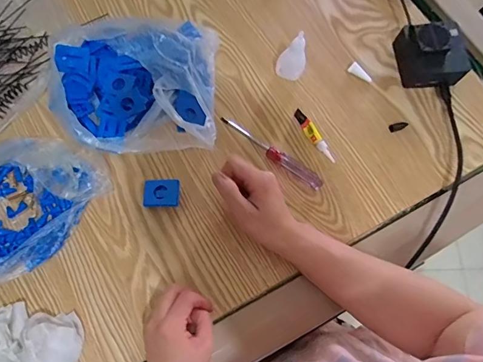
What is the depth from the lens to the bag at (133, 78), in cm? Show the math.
Edge pixels: (49, 86), (214, 85)
True size parallel to the image plane ≈ 21.2 cm
Size in pixels = √((214 - 49)² + (86 - 85)²) = 165 px
Focal length ≈ 380 px
Depth = focal length × true size / size in pixels = 380 × 21.2 / 165 = 48.8 cm
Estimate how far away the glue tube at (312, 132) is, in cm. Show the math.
Edge pixels: (297, 108), (332, 162)
True size parallel to the image plane ≈ 8.2 cm
Size in pixels = √((332 - 297)² + (162 - 108)²) = 64 px
Depth = focal length × true size / size in pixels = 380 × 8.2 / 64 = 48.7 cm
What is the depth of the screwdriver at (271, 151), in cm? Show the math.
Edge pixels: (220, 117), (322, 186)
True size parallel to the image plane ≈ 15.5 cm
Size in pixels = √((322 - 220)² + (186 - 117)²) = 123 px
Depth = focal length × true size / size in pixels = 380 × 15.5 / 123 = 47.9 cm
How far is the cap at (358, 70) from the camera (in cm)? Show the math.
Edge pixels: (347, 68), (372, 81)
True size parallel to the image plane ≈ 3.7 cm
Size in pixels = √((372 - 347)² + (81 - 68)²) = 28 px
Depth = focal length × true size / size in pixels = 380 × 3.7 / 28 = 50.2 cm
